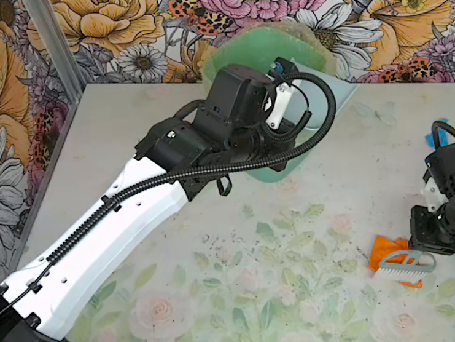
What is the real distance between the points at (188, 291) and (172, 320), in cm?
5.9
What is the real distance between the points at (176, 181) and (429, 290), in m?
0.62
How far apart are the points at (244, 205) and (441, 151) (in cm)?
45.8
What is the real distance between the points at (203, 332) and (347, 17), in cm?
74.7
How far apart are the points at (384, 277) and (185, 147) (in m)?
0.55
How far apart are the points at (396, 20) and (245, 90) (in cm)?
70.4
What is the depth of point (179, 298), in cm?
87.5
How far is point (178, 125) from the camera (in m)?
0.52
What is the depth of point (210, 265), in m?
0.92
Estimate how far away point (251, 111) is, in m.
0.56
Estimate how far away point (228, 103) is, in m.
0.53
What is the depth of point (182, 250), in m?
0.94
